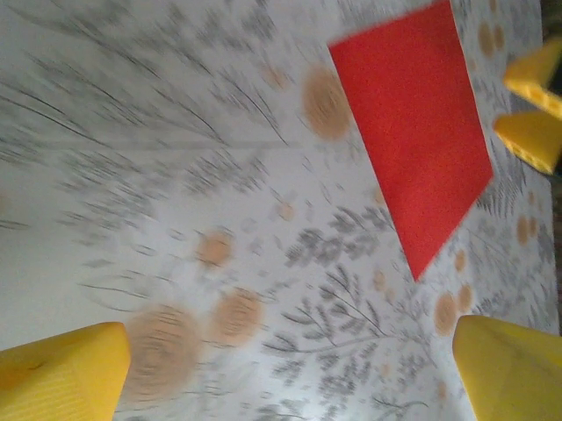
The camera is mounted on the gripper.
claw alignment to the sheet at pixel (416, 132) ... 0.11 m to the right / 0.01 m up
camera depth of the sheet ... 0.29 m
